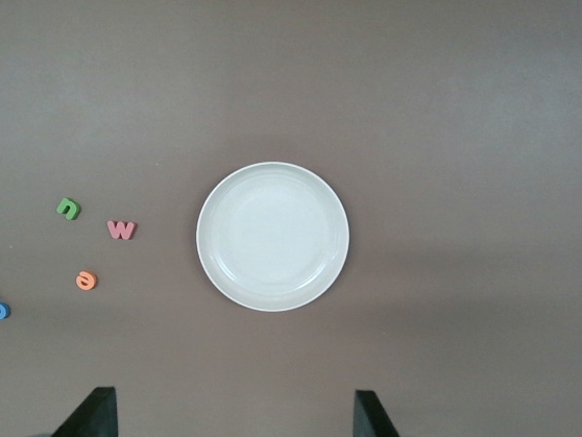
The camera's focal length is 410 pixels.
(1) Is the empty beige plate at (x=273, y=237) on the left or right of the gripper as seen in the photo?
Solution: right
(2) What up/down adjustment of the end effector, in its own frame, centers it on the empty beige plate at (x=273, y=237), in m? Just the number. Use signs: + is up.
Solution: 0.035
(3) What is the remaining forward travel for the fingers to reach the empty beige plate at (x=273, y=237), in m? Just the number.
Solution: 0.390
